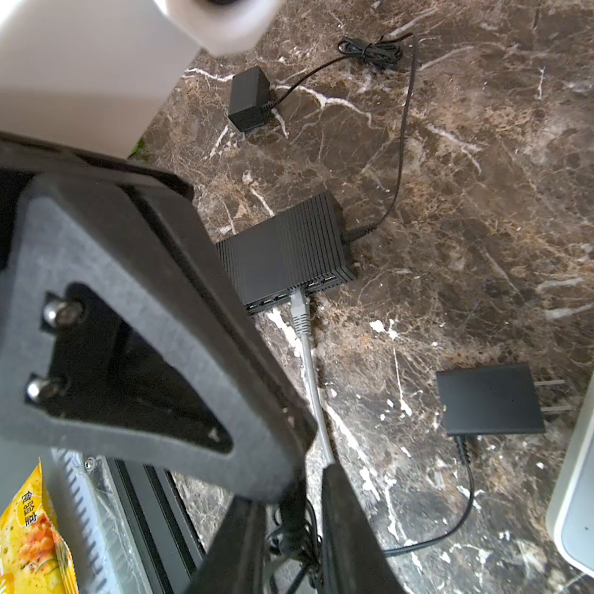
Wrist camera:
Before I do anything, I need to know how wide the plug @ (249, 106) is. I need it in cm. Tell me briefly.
The breadth of the plug @ (249, 106) is about 4.3 cm.
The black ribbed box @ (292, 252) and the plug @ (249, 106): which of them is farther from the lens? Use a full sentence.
Comparing the plug @ (249, 106) and the black ribbed box @ (292, 252), the more distant object is the plug.
